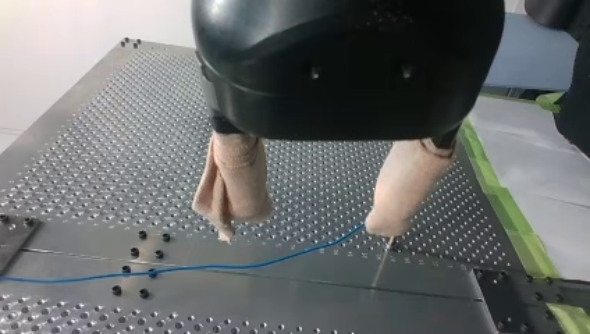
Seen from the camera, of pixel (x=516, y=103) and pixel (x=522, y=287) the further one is pixel (x=516, y=103).
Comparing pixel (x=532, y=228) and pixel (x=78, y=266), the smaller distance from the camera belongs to pixel (x=78, y=266).
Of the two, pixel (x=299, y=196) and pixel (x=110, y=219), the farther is pixel (x=299, y=196).
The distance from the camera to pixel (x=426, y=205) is 69.4 centimetres.
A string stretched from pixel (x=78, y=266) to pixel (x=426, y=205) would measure 51.0 centimetres.
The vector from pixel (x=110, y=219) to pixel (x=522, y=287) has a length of 56.2 centimetres.
